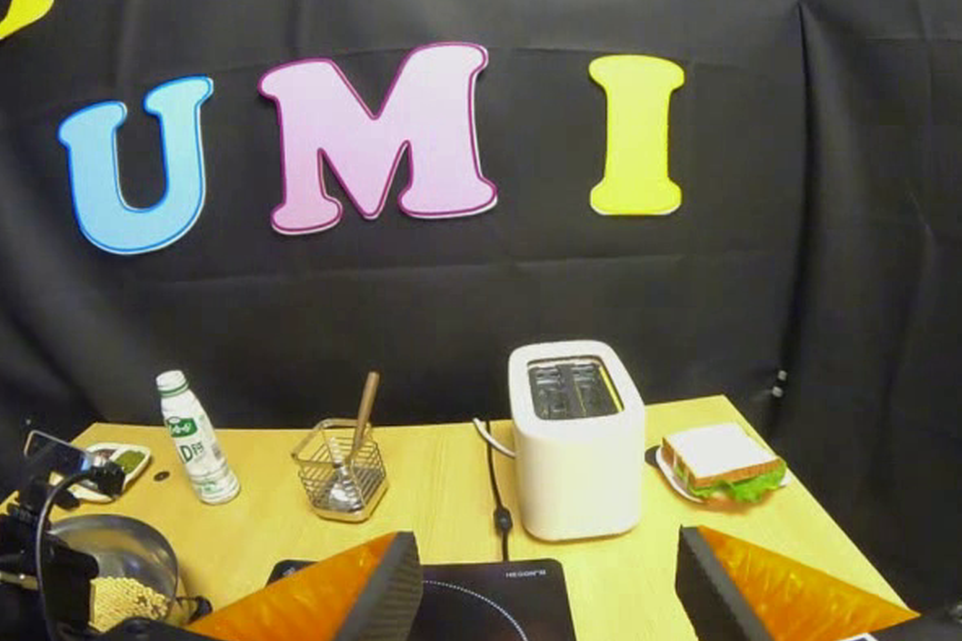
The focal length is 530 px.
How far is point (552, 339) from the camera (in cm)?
94.3
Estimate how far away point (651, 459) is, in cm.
64.6
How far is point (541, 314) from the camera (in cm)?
92.6
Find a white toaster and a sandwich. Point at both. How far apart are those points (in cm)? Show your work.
White toaster: at (580, 414), depth ~ 49.2 cm
Sandwich: at (717, 462), depth ~ 54.0 cm
Gap in the image plane ~ 17.8 cm
Depth gap = 54.0 - 49.2 = 4.8 cm
Straight-line distance = sqrt(gap in the image plane**2 + depth gap**2) = sqrt(17.8**2 + 4.8**2) = 18.4 cm
